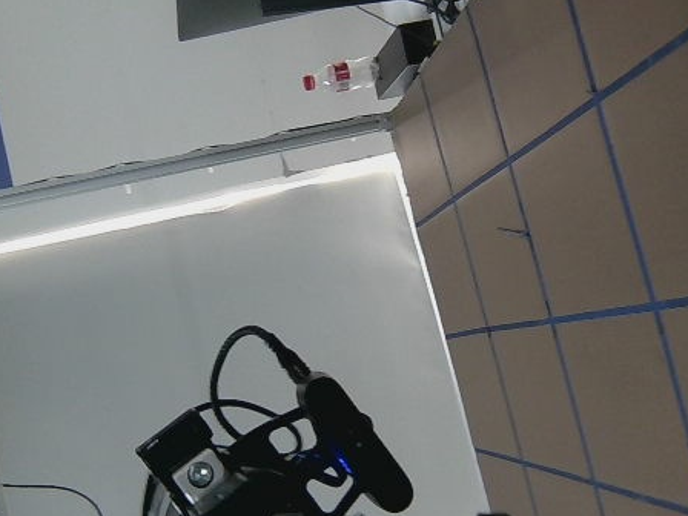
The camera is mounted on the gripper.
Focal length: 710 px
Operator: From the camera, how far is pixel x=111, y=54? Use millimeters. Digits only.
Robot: 2720
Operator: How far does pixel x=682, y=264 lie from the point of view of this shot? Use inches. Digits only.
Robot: 28.9
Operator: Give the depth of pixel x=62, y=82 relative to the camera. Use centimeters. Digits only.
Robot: 267.9
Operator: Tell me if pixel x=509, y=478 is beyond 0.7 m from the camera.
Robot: yep
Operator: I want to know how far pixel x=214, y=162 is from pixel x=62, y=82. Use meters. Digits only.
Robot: 1.411
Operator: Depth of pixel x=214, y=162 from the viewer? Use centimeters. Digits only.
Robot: 157.5
